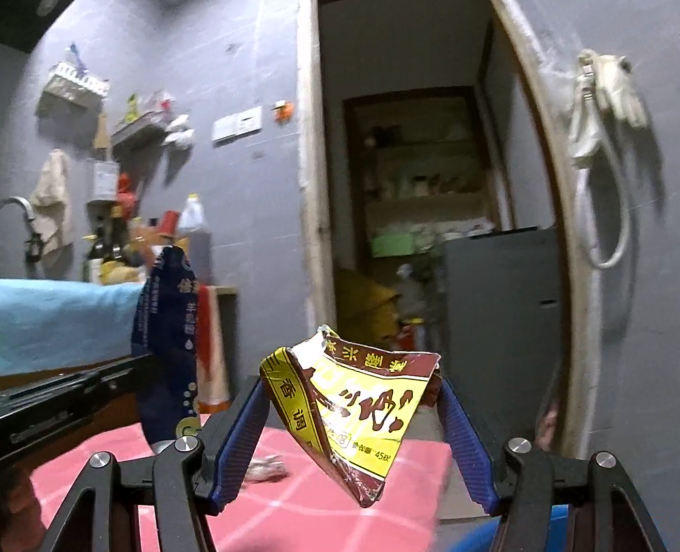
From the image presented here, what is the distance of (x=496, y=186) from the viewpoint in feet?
5.873

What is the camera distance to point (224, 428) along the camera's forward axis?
0.255 feet

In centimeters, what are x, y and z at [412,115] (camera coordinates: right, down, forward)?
(51.2, -116.9, 204.7)

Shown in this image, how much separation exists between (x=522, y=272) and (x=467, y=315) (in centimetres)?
26.5

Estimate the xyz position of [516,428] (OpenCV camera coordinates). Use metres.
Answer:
(0.689, 0.582, 0.990)

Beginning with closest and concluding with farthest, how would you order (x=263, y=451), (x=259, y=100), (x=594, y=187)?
(x=263, y=451) < (x=594, y=187) < (x=259, y=100)

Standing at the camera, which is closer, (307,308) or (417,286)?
(307,308)

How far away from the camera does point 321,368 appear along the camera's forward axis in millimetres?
114

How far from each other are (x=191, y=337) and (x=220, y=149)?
0.883 m

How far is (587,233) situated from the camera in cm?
63.0

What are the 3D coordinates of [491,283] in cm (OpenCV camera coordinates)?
(53.8, 1.9, 104.0)

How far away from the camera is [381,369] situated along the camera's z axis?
10.7 centimetres

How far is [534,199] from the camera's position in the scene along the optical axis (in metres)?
1.311

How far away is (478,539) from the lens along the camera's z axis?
9.76 inches

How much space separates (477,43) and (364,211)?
1376mm

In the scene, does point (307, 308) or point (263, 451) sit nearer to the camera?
point (263, 451)

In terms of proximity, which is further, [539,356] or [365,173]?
[365,173]

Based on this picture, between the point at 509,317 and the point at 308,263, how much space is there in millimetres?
740

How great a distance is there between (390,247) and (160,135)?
1.404 m

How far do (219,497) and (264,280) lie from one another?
0.808 metres

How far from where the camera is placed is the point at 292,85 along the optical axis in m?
0.849

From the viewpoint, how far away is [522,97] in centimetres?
115.1

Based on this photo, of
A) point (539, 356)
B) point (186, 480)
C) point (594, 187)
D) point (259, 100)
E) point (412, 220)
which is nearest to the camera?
point (186, 480)
